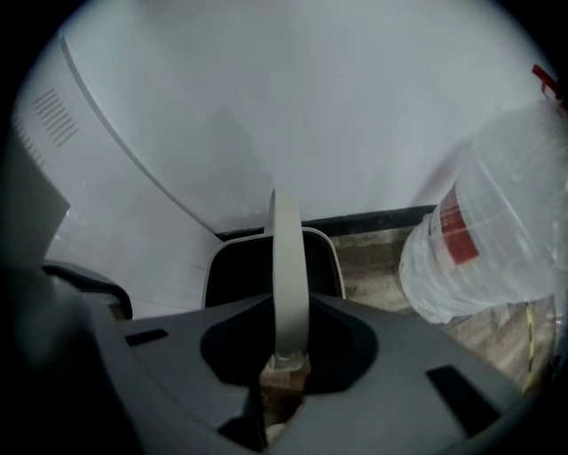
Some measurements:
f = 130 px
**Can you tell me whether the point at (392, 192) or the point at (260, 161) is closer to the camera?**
The point at (260, 161)

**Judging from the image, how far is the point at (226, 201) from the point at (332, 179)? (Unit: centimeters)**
About 25.0cm

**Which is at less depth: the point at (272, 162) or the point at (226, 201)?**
The point at (272, 162)

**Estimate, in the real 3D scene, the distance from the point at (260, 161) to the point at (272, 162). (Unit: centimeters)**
About 2.3cm

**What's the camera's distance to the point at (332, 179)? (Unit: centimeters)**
About 25.4cm

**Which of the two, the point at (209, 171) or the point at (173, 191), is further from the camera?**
The point at (173, 191)

